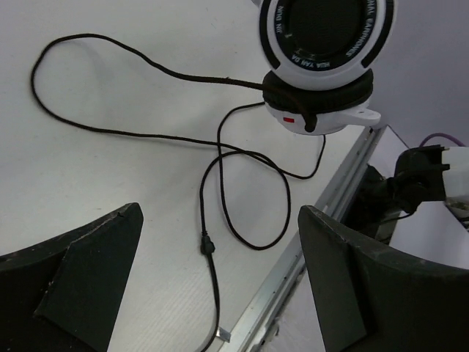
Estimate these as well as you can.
- Should the camera pan left to bring the ear cups @ column 322, row 51 to the centre of the shot? Return JSON.
- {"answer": "no"}
- If a cursor that belongs on the inline joint @ column 207, row 246 sat on the ear cups @ column 322, row 51 instead, which way would it be off, left or right? Return JSON.
- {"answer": "right"}
